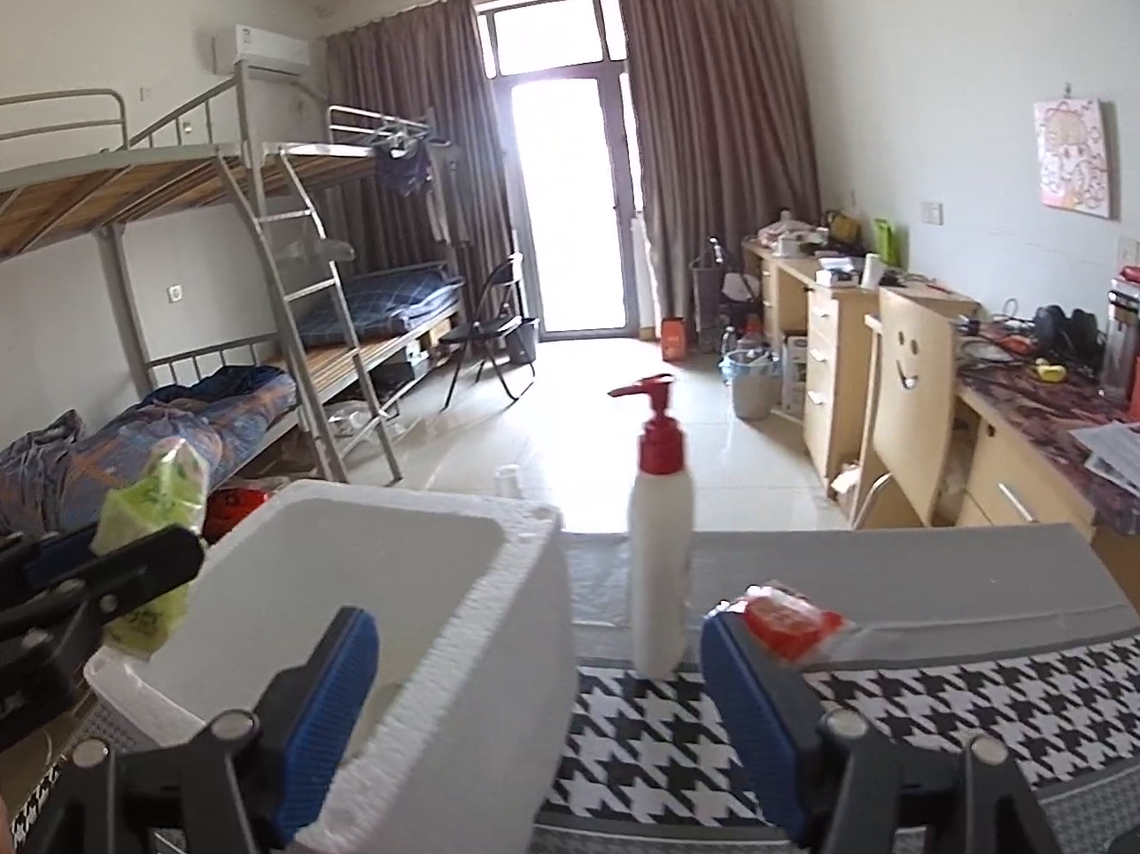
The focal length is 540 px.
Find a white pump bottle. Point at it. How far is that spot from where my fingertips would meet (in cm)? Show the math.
Where the fingertips would meet: at (542, 623), depth ≈ 12.9 cm
White pump bottle: at (660, 553), depth ≈ 29.4 cm
Ahead = object depth - fingertip depth = 29.4 - 12.9 = 16.5 cm
Right of the fingertips ≈ 6.7 cm
Down from the fingertips ≈ 0.8 cm
Total distance = √(ahead² + right² + down²) = √(16.5² + 6.7² + 0.8²) = 17.8 cm
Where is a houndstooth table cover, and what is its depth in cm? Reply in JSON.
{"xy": [934, 721], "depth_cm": 25.3}
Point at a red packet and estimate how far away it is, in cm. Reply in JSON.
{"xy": [788, 624], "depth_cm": 33.1}
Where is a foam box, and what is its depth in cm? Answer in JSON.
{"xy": [466, 721], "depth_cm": 17.0}
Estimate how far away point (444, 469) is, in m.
2.333
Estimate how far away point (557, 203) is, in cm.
346.9
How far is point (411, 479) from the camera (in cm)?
228.6
